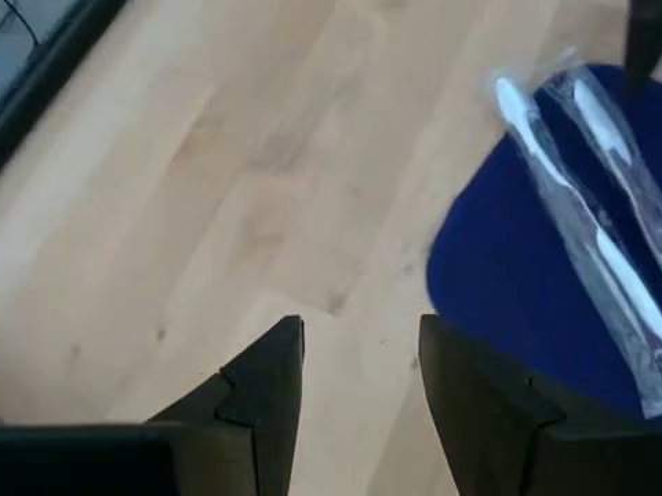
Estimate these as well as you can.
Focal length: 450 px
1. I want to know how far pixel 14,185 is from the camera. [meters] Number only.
0.292
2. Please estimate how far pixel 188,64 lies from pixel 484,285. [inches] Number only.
9.7
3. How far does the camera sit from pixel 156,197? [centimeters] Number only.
27.6
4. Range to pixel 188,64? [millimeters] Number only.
312
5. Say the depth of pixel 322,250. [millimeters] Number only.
251
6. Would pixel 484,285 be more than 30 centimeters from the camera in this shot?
no
